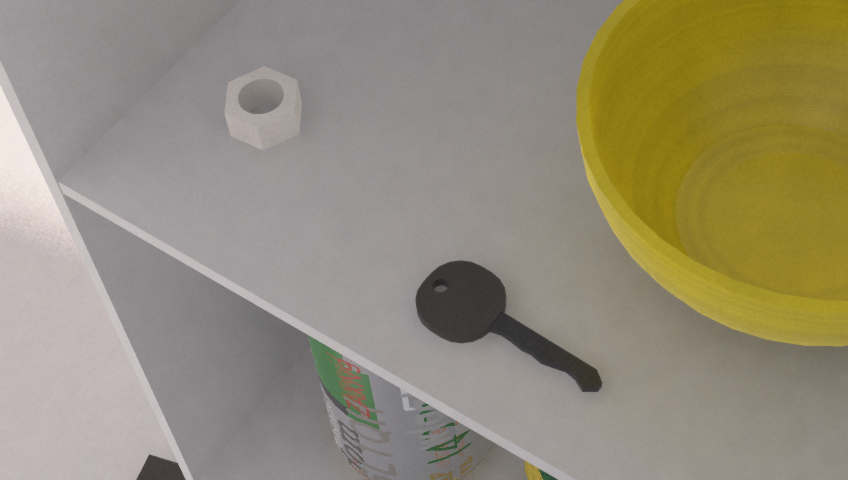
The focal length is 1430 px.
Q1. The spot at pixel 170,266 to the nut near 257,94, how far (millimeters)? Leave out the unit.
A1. 86

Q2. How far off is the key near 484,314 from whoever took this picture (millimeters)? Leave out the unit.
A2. 354

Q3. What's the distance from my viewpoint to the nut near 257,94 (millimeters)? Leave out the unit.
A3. 400

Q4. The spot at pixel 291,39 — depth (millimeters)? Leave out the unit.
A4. 417

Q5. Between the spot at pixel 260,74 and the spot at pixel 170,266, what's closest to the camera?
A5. spot at pixel 260,74

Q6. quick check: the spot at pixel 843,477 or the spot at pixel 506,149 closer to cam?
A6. spot at pixel 843,477

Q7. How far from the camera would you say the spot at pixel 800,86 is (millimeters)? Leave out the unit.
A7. 378

